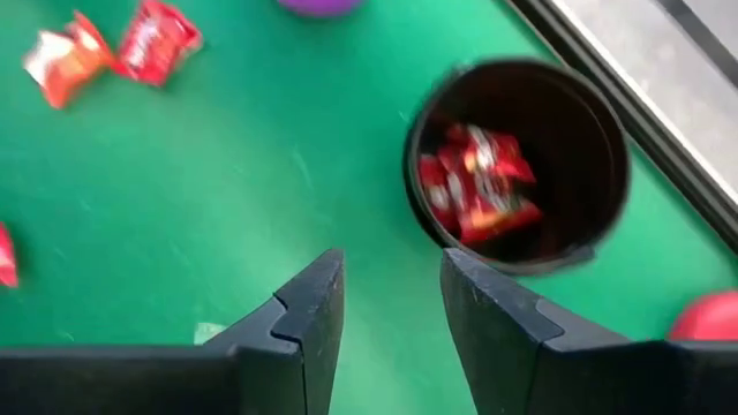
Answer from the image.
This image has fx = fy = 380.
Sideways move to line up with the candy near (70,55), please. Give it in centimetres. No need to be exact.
Left by 28 centimetres.
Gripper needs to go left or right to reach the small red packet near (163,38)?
Left.
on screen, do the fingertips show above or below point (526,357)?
Above.
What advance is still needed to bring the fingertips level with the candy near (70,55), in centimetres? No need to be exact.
26 centimetres.
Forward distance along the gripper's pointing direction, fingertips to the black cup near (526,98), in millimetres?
205 millimetres.
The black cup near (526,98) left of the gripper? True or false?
False.
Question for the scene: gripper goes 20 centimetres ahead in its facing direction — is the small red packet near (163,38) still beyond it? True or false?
True.
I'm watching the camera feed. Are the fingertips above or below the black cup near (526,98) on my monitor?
Below.
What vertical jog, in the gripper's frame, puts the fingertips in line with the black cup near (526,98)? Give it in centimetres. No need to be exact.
Up by 3 centimetres.
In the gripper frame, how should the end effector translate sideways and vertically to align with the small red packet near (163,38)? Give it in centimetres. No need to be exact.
Left by 20 centimetres, up by 8 centimetres.
